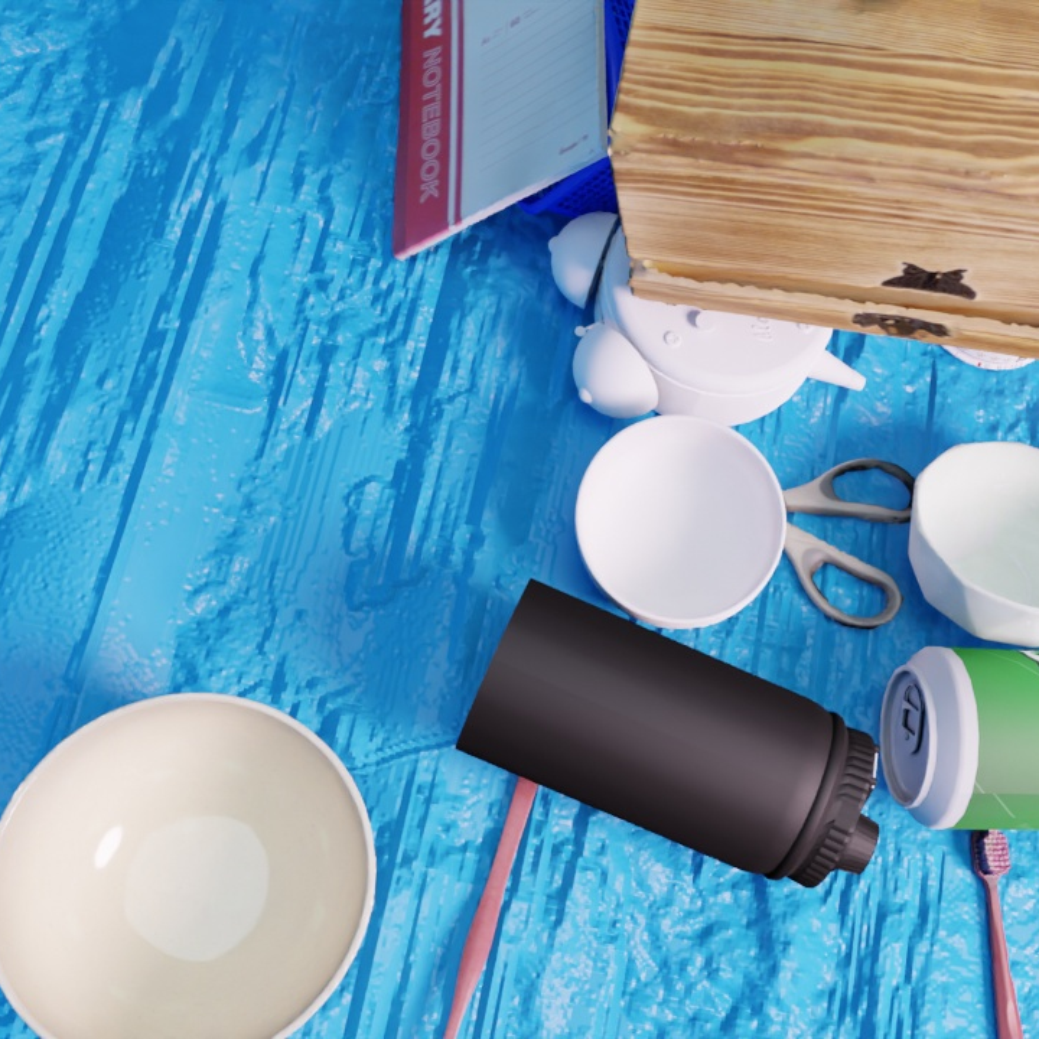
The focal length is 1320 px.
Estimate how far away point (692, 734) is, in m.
0.575
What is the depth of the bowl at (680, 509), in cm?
66.5
